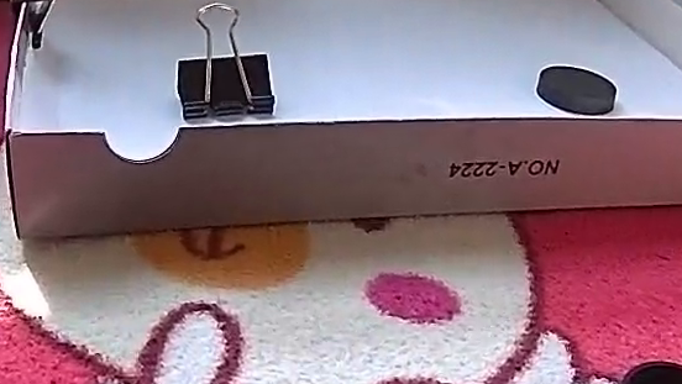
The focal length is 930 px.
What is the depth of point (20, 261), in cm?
25.2
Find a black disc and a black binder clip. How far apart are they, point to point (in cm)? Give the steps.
Black disc: pixel (580, 91), depth ≈ 35.9 cm
Black binder clip: pixel (223, 80), depth ≈ 32.6 cm
Offset in the image plane ≈ 13.9 cm
Depth offset = 35.9 - 32.6 = 3.3 cm
Distance = √(offset in the image plane² + depth offset²) = √(13.9² + 3.3²) = 14.3 cm
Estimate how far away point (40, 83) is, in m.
0.33
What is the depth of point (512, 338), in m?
0.24
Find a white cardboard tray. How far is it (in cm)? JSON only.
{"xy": [408, 47], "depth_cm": 39.4}
